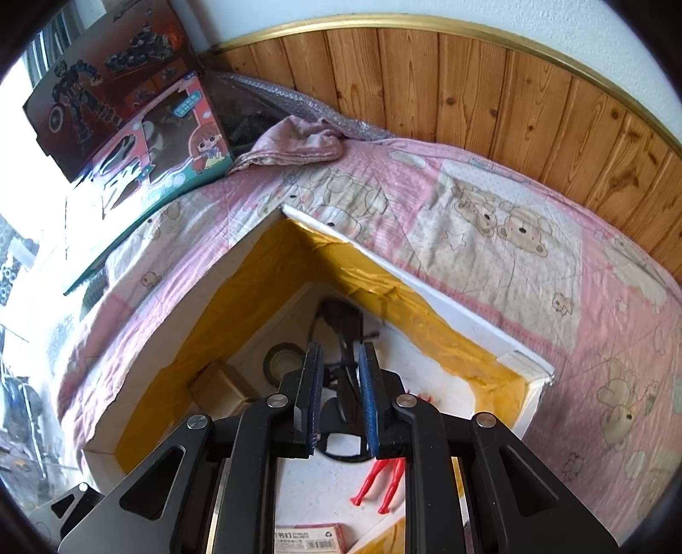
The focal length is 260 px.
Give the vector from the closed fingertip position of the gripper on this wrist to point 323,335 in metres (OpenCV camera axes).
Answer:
(-0.015, 0.017, 0.133)

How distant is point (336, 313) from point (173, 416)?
21.1 centimetres

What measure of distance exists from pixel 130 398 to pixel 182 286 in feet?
0.662

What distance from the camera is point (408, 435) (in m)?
0.068

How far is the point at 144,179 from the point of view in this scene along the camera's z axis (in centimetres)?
35.5

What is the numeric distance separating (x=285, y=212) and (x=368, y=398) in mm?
153

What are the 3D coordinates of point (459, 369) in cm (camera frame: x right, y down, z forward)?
(10.3, 7.4, 19.8)

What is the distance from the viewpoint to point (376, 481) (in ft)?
0.605

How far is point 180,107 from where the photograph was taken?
35.6 cm

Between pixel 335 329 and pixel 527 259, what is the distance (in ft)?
0.819

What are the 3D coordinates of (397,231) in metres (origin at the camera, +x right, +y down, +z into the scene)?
(0.074, -0.063, 0.313)

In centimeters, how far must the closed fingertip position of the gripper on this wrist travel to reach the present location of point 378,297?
8.3

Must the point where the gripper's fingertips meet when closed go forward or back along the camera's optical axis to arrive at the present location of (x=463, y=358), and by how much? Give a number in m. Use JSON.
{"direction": "forward", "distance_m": 0.047}

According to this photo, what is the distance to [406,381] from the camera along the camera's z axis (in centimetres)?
22.8

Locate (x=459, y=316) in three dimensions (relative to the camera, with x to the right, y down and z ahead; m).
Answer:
(0.070, 0.020, 0.139)

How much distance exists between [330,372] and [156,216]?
1.175 feet

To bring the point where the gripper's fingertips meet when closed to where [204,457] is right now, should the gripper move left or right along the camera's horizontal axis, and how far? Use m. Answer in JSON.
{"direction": "left", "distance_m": 0.038}

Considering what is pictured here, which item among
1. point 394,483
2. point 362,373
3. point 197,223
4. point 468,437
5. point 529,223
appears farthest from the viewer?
point 197,223

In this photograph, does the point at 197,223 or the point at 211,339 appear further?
the point at 197,223

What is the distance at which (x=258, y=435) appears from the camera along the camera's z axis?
0.062 m

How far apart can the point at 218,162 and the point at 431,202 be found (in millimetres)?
323

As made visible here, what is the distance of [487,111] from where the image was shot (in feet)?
0.879

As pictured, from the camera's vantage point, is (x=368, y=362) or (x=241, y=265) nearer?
(x=368, y=362)

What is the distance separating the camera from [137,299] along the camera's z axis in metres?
0.326

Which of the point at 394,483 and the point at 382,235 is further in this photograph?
the point at 382,235

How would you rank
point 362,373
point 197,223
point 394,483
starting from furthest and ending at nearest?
point 197,223 → point 394,483 → point 362,373

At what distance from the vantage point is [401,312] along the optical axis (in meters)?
0.198
